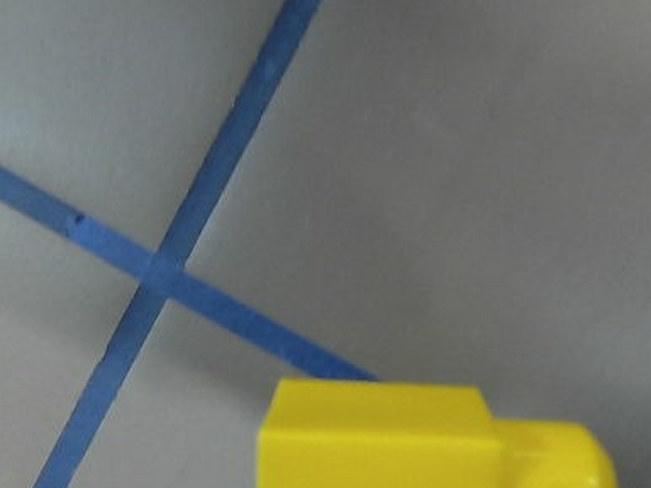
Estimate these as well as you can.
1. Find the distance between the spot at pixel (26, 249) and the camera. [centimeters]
26.0 cm
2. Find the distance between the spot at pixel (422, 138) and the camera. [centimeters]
24.8 cm
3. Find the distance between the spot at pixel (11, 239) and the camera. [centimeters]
26.0 cm
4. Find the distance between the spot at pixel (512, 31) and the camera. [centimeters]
24.6 cm
